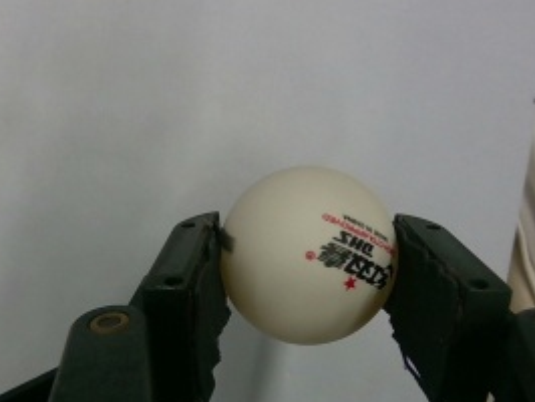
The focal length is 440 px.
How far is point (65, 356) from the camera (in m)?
0.06
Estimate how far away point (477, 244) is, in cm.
16.6
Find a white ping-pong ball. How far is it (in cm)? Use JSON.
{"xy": [308, 252], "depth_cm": 8.2}
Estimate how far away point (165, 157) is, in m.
0.16
